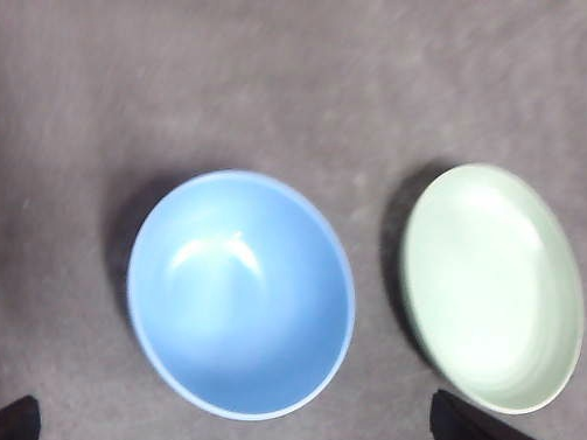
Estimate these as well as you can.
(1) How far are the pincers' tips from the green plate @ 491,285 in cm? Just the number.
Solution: 39.0
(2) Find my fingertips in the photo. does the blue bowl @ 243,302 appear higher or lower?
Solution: higher
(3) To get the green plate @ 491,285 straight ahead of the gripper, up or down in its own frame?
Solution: down
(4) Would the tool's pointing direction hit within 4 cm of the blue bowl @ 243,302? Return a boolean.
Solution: false
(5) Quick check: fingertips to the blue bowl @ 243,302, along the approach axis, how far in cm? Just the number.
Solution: 21.1
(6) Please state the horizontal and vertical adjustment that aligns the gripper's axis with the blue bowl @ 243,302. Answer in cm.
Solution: right 0.3, down 6.2
